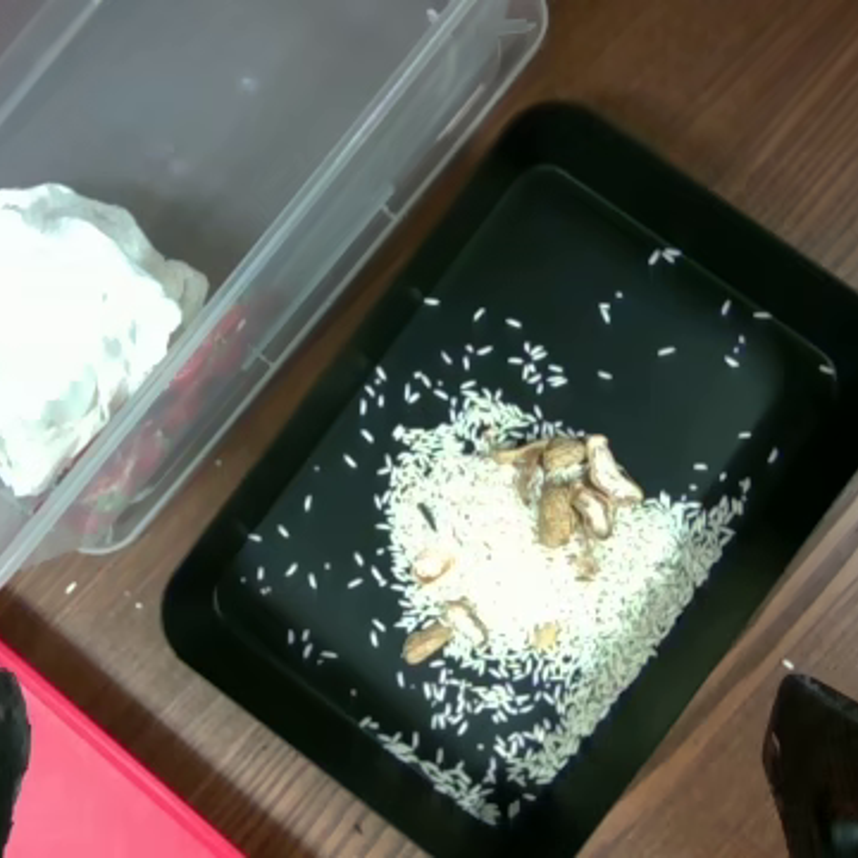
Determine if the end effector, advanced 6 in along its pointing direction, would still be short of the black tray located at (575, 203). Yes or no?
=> yes
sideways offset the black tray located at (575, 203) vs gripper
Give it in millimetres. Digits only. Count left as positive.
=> -77
